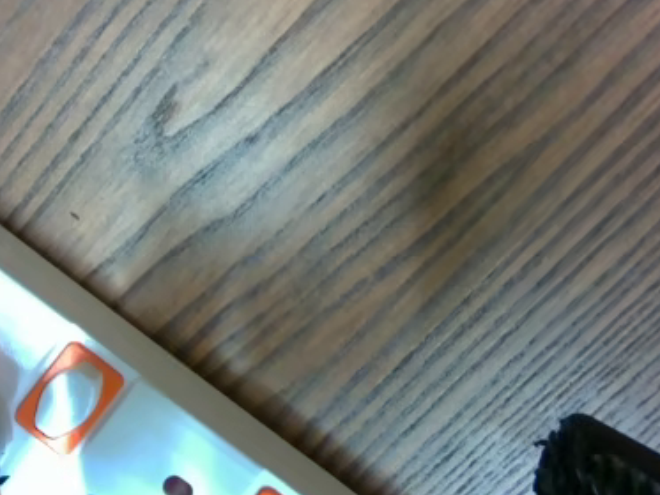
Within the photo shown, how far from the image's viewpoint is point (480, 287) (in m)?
0.139

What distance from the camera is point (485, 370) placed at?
14.3cm

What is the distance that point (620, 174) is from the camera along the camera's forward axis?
13.4cm

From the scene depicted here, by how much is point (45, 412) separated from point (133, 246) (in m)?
0.043

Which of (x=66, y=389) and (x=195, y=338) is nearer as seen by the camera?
(x=66, y=389)

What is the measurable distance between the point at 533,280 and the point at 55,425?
0.370ft

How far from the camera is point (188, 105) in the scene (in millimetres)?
134

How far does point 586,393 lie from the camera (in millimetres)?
143

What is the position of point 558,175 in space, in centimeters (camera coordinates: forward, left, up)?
(13.4, -5.1, 1.6)

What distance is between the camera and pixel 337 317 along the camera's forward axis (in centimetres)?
14.2

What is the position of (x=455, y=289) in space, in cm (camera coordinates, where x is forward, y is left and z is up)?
(13.9, -2.9, -1.0)

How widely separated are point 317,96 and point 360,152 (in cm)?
1.6

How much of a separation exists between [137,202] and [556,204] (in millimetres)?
99

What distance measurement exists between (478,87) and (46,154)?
0.105 meters

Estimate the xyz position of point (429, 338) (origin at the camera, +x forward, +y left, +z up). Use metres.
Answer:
(0.142, -0.024, -0.022)

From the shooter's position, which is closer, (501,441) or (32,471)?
(32,471)

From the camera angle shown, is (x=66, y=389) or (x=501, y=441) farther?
(x=501, y=441)

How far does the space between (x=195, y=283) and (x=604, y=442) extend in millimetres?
93

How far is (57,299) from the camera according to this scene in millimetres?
127

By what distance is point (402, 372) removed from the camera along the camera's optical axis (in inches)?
5.65

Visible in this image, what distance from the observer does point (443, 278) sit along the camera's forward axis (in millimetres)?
139
